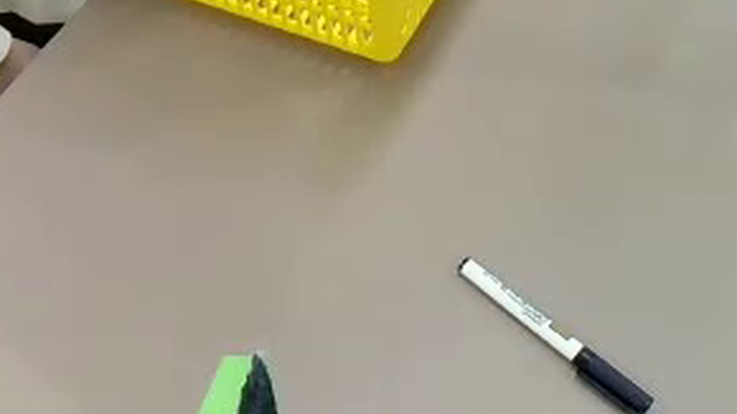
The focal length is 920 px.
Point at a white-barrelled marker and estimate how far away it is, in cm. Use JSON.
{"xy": [616, 389], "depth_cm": 48.4}
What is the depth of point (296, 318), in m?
0.508
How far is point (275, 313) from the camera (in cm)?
50.9
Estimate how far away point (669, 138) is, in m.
0.615
